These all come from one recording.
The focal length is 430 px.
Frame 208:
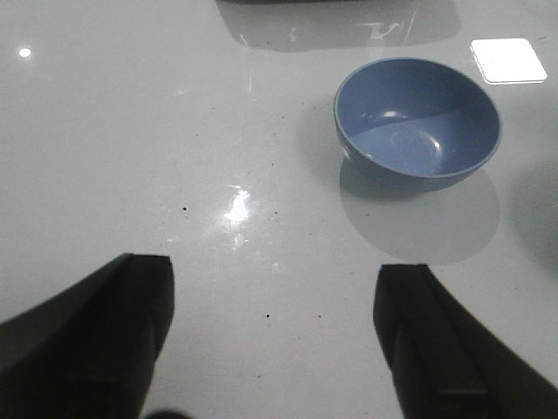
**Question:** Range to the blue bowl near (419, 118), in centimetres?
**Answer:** roughly 41 cm

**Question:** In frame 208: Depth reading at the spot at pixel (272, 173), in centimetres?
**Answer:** roughly 39 cm

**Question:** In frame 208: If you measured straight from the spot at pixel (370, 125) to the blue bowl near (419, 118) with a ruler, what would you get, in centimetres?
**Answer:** roughly 5 cm

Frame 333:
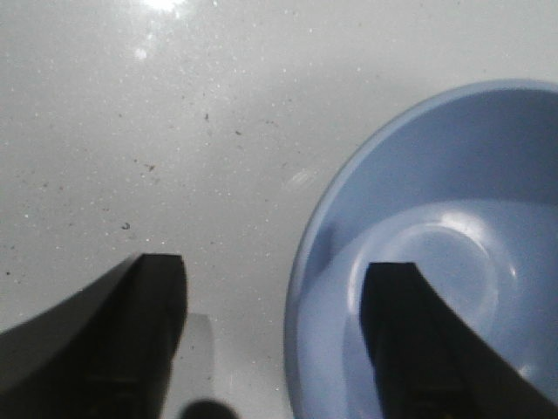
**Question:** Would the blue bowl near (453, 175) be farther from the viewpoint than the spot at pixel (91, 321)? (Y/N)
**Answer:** Y

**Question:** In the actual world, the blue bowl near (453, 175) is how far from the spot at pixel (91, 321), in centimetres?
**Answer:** roughly 13 cm

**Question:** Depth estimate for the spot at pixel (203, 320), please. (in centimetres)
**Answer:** roughly 16 cm

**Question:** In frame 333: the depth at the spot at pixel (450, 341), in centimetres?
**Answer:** roughly 8 cm

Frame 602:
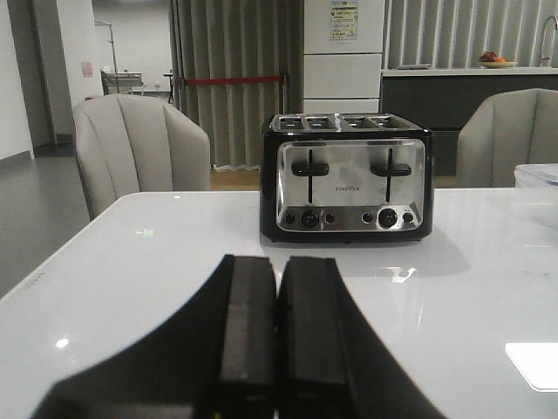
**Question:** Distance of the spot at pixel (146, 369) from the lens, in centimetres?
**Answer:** roughly 7 cm

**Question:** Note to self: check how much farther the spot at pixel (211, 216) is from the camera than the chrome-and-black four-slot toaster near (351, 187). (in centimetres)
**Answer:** roughly 16 cm

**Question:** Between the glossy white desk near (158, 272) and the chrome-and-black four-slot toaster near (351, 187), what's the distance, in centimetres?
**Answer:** roughly 30 cm

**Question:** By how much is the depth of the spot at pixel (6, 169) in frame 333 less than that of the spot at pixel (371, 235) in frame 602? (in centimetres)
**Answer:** 49 cm

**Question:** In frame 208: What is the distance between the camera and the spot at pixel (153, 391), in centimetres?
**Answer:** roughly 29 cm

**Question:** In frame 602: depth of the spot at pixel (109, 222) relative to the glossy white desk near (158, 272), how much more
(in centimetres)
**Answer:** roughly 19 cm

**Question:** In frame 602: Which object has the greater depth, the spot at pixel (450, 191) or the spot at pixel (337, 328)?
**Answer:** the spot at pixel (450, 191)

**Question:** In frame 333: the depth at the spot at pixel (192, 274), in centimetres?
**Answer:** roughly 16 cm

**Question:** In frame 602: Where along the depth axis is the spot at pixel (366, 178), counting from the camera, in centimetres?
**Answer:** roughly 63 cm

